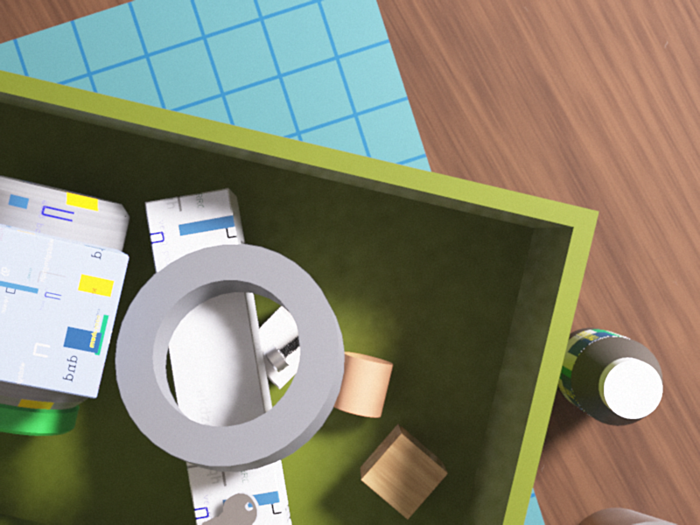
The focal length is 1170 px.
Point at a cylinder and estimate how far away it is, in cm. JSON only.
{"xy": [363, 385], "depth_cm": 67.4}
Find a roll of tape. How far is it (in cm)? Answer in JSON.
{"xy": [160, 325], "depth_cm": 60.4}
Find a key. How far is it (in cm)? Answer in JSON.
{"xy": [237, 511], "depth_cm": 61.8}
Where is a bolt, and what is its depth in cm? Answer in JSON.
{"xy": [281, 354], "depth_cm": 65.7}
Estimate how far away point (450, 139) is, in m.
0.707
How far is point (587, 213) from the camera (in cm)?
58.6
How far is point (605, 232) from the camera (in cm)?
70.9
